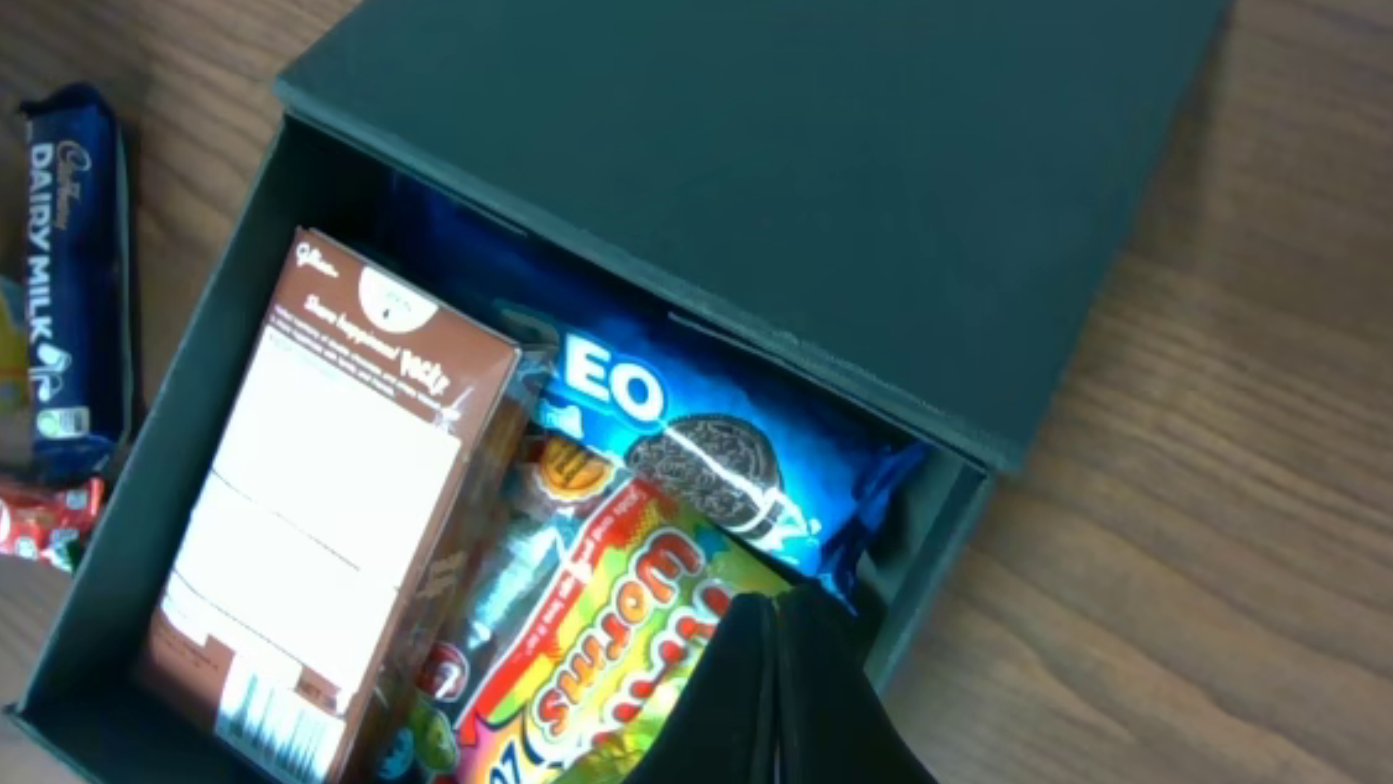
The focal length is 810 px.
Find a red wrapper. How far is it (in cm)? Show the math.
Pixel: (38, 520)
Edge pixels: (41, 559), (43, 487)
Size in pixels = √((43 − 41)² + (559 − 487)²) = 72 px
True size ≈ 2.6 cm
Distance from the camera = focal length × true size / size in pixels = 810 × 2.6 / 72 = 29.2 cm
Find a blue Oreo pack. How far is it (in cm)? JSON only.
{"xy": [726, 431], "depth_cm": 20.8}
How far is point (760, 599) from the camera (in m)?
0.088
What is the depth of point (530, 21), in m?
0.208
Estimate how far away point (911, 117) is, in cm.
19.6
